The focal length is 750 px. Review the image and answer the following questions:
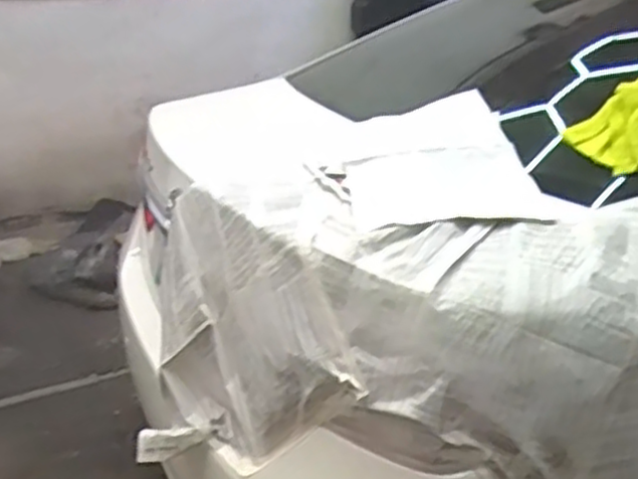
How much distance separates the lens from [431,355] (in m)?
0.986

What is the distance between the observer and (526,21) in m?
2.682

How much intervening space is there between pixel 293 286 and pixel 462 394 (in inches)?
12.16

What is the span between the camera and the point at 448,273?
3.380 ft

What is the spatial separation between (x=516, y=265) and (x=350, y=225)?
10.56 inches

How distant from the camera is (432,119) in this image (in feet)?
5.001

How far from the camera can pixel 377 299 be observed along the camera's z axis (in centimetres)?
102.7

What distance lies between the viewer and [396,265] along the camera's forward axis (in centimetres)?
105.4

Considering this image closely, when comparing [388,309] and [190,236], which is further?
[190,236]

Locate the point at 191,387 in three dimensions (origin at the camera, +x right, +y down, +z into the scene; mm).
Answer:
(-239, 277, 1402)

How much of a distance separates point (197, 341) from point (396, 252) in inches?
18.17

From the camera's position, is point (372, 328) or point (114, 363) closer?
point (372, 328)

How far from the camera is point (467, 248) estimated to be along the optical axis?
107.8cm

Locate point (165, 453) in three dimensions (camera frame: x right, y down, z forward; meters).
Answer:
(-0.270, 0.376, 1.318)

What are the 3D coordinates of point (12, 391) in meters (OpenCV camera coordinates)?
(-1.077, 0.535, 2.640)

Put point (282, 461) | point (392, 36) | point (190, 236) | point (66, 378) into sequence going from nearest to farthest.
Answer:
point (282, 461) → point (190, 236) → point (392, 36) → point (66, 378)

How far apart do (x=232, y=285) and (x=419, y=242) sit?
1.141 ft

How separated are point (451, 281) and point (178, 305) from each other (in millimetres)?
585

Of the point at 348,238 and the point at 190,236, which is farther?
the point at 190,236

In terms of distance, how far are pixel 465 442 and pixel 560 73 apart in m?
1.712

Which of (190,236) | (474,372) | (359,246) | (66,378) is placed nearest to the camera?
(474,372)

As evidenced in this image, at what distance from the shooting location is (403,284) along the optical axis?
40.10 inches

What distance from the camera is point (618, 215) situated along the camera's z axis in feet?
3.729
